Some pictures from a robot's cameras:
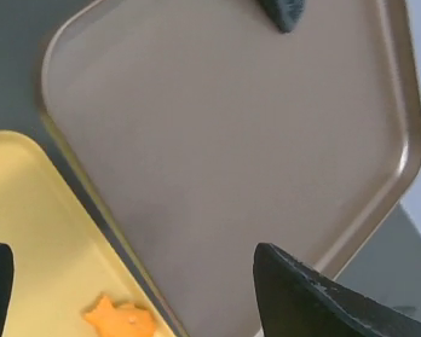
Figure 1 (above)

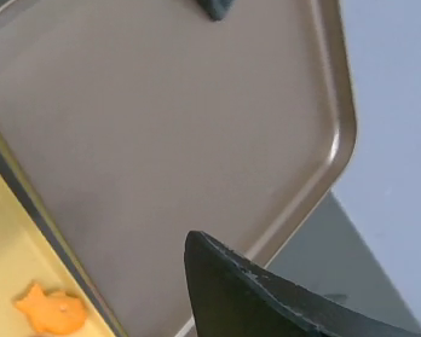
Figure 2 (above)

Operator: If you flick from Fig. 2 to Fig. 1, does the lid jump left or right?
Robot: right
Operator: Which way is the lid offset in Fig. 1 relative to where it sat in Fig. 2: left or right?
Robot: right
